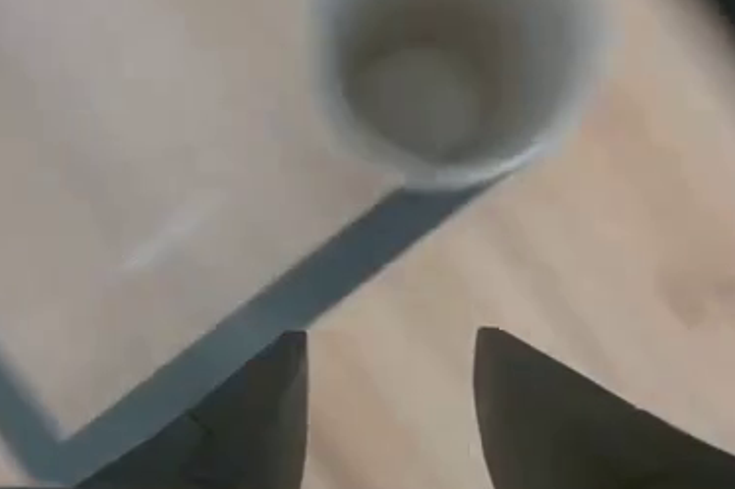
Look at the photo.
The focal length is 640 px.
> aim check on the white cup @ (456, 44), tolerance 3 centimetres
no
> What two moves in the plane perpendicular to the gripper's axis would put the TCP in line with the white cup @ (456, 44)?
right: 1.5 inches, up: 1.7 inches
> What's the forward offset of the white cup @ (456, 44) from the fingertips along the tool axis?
7.3 inches
